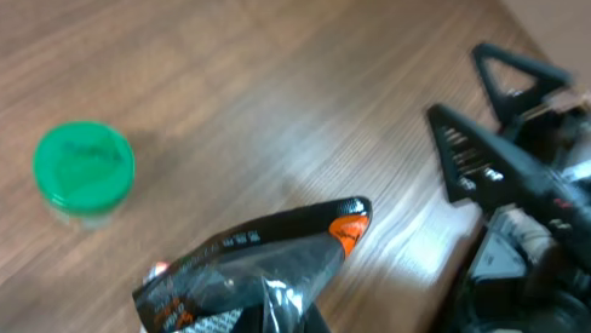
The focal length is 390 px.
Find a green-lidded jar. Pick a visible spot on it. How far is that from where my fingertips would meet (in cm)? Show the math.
Where the fingertips would meet: pixel (278, 324), depth: about 9.5 cm
Green-lidded jar: pixel (84, 155), depth: about 27.7 cm
Ahead = object depth - fingertip depth = 27.7 - 9.5 = 18.2 cm
Right of the fingertips: about -13.9 cm
Down from the fingertips: about -5.5 cm
Distance = sqrt(ahead^2 + right^2 + down^2) = sqrt(18.2^2 + (-13.9)^2 + (-5.5)^2) = 23.6 cm
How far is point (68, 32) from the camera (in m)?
0.380
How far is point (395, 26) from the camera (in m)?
0.583
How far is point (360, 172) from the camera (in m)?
0.481
